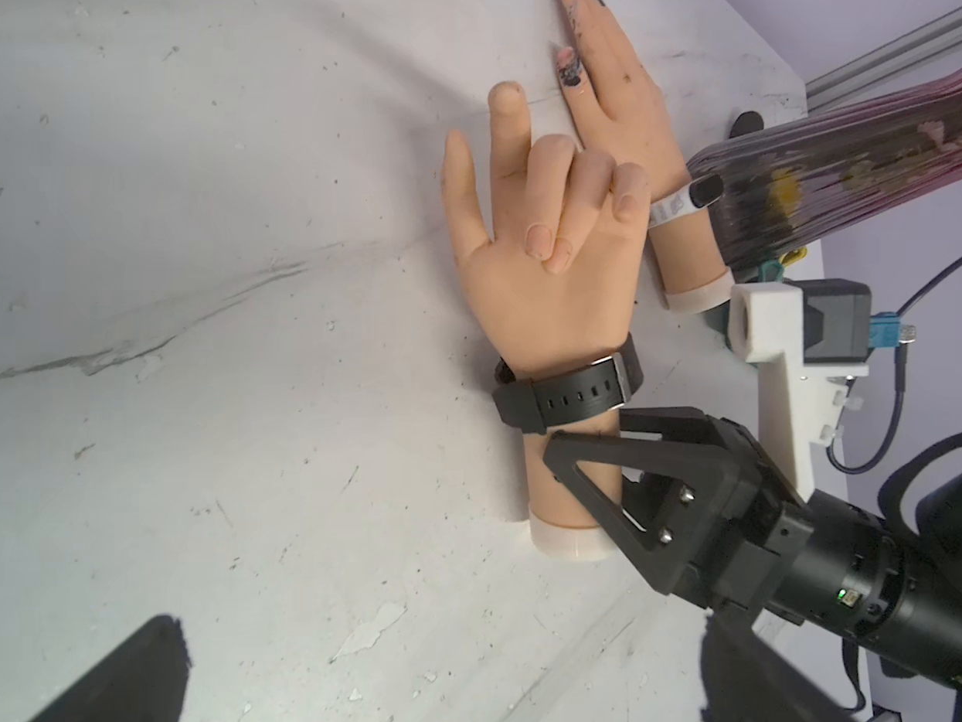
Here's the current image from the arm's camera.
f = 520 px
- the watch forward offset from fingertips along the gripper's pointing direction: 5.9 inches
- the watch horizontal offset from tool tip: right 2.1 inches
